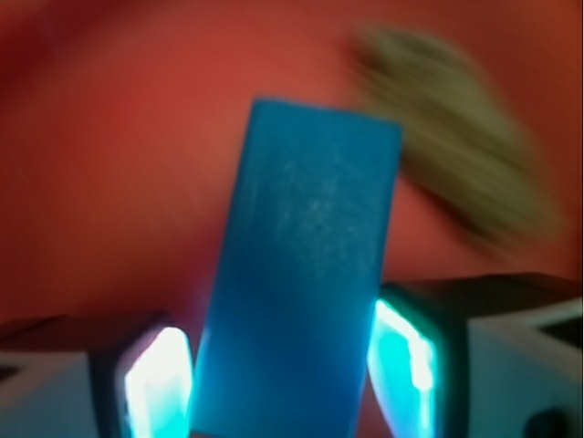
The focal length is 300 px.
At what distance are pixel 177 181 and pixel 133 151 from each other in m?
0.013

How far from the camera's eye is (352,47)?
0.082 meters

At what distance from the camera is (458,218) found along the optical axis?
86 millimetres

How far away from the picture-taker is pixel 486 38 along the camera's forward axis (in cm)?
8.6

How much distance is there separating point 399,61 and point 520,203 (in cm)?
5.7

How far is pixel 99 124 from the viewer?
7.5 centimetres

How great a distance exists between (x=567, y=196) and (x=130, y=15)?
143mm

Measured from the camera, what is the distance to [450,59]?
0.085 metres

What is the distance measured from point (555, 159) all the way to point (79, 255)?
0.145 meters

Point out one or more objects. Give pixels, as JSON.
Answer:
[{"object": "unlabelled blue block", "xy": [301, 275]}]

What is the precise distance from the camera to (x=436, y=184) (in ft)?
0.278

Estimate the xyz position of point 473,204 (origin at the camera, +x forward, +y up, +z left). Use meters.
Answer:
(0.086, 0.005, -0.058)

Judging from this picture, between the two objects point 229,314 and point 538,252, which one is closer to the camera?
point 229,314

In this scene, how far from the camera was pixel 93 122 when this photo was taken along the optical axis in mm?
75

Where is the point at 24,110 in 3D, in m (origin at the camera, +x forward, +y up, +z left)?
(0.072, 0.029, 0.066)

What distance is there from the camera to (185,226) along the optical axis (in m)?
0.078
